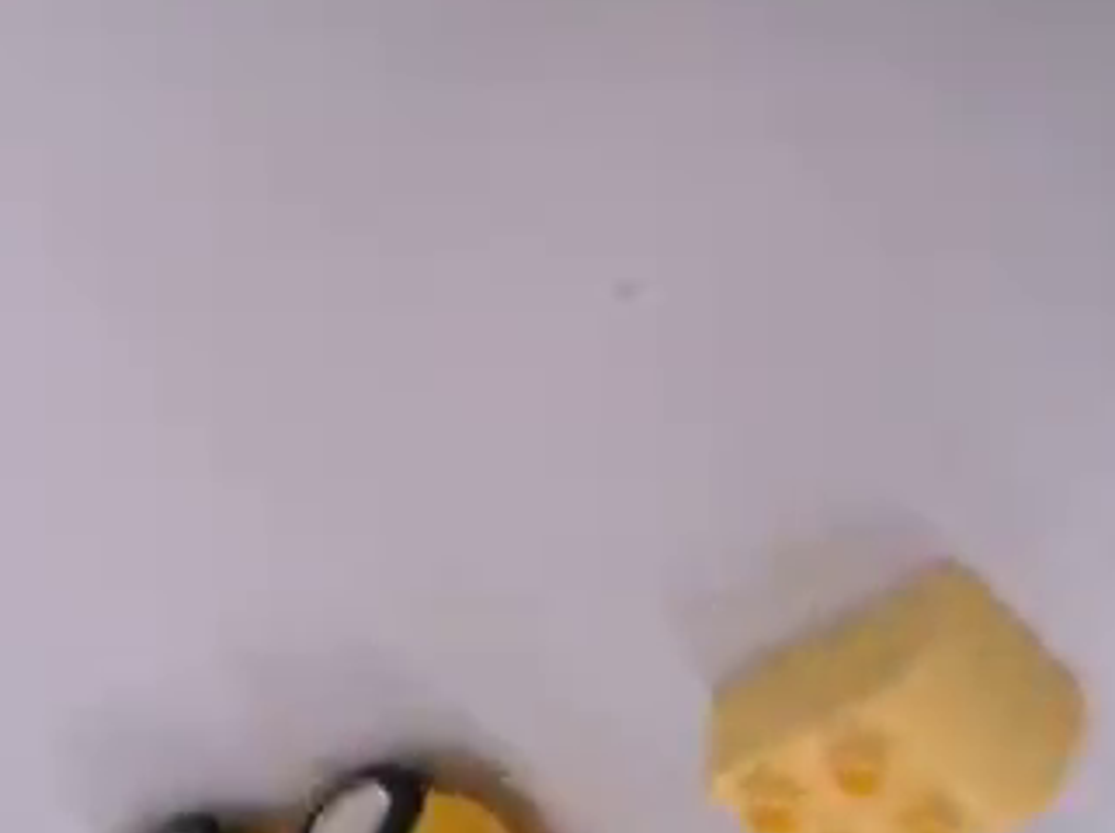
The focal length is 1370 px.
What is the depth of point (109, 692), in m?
0.260
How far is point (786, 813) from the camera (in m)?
0.207
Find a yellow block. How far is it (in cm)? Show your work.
Pixel: (897, 734)
Endpoints: (741, 822), (1053, 654)
Apparent size = √((1053 - 741)² + (822 - 654)²) = 354 px
Real size ≈ 5.3 cm
Distance = focal length · real size / apparent size = 1370 · 5.3 / 354 = 20.5 cm
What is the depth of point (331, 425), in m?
0.214
